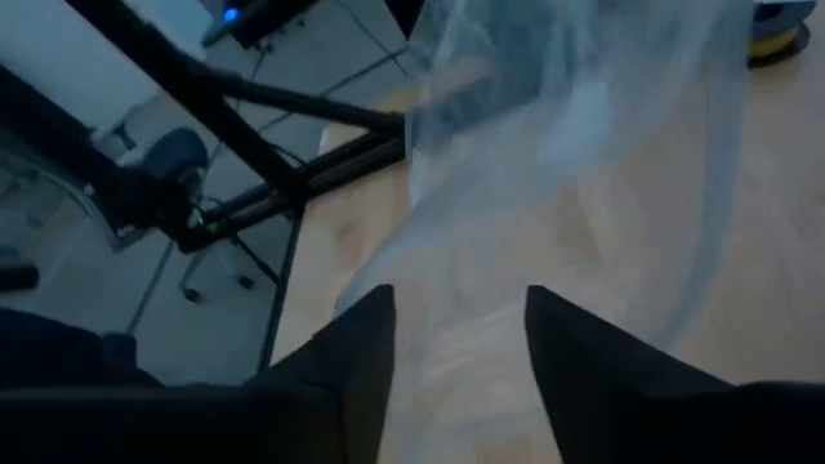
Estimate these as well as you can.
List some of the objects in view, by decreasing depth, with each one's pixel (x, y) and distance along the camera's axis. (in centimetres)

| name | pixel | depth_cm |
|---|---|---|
| office chair | [181, 155] | 163.2 |
| black metal frame | [201, 89] | 50.5 |

